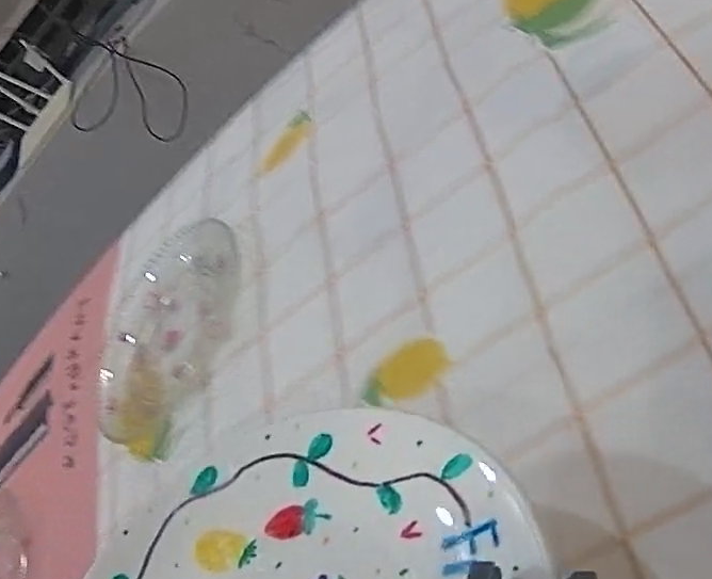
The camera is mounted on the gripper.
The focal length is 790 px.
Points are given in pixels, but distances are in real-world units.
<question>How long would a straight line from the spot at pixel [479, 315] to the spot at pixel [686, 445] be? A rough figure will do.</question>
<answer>~11 centimetres</answer>
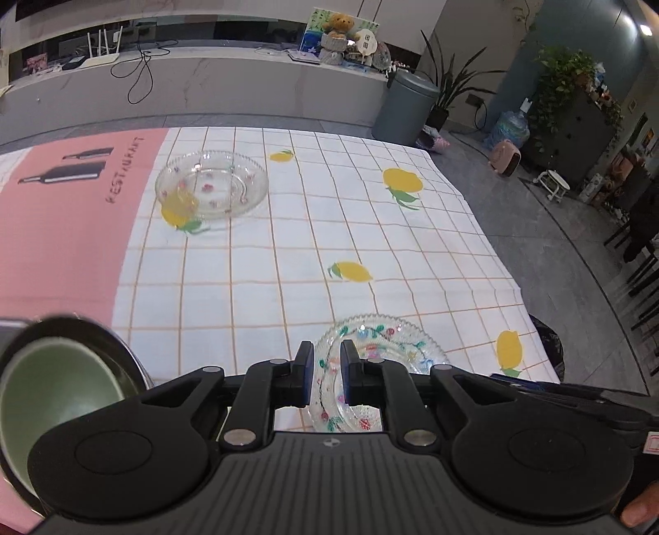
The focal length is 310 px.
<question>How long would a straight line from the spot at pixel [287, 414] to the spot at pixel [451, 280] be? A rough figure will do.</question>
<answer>~27 centimetres</answer>
